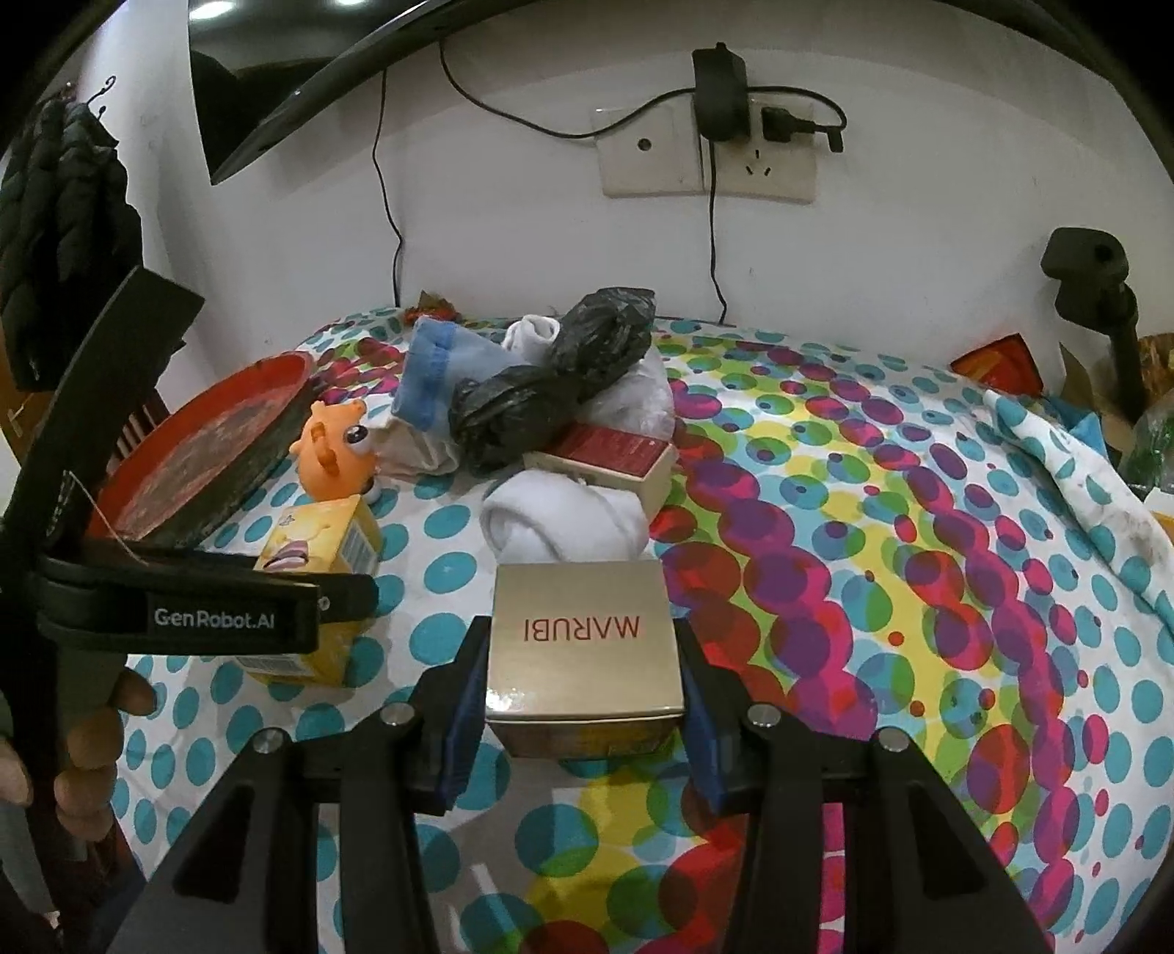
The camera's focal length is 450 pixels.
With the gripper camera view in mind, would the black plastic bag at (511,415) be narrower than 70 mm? yes
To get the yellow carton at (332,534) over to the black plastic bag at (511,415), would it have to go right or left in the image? right
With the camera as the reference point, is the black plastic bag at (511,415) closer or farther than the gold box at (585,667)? farther
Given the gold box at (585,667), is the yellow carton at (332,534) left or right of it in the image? left
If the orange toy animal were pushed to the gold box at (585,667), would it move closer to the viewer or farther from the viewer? closer
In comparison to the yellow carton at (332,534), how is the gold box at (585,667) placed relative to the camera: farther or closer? closer
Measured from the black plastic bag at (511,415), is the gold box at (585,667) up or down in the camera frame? down
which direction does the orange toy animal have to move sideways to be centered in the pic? right
